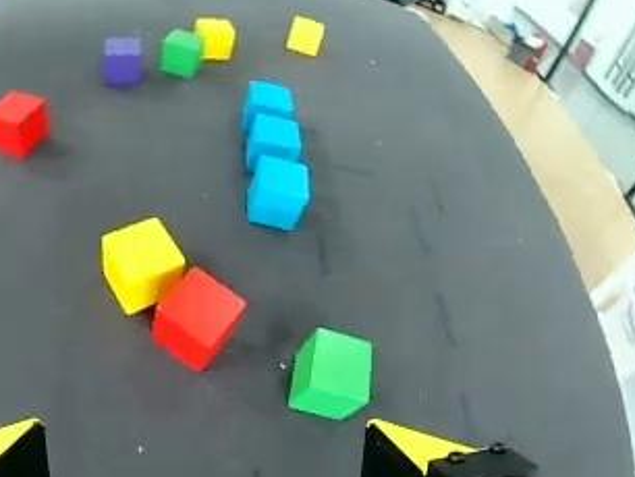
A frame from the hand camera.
Next, the distance between pixel <92, 370> and the green cube at <330, 372>. Measure in centimeters.

I get 10.9 centimetres.

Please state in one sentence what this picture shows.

The picture shows a number of brightly coloured cubes placed on a dark surface, with the tips of a gripper visible at the bottom edge.

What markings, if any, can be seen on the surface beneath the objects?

The surface bears several faint, darker streaks and a few small pale specks.

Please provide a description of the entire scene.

Red, yellow, green, blue and purple cubes are spread over a dark grey surface with a curved edge, and three of the blue ones form a row. Yellow and black gripper parts appear along the bottom of the view. Beyond the surface, a light brown floor area and some blurred items are visible at the upper right.

need distance pixel <52, 83> to pixel <478, 19>
Measure in centimeters.

Straight line: 493.9 centimetres.

Estimate how far from the lens the green cube at <330, 372> is. Measure in centimeters.

About 18.8 centimetres.

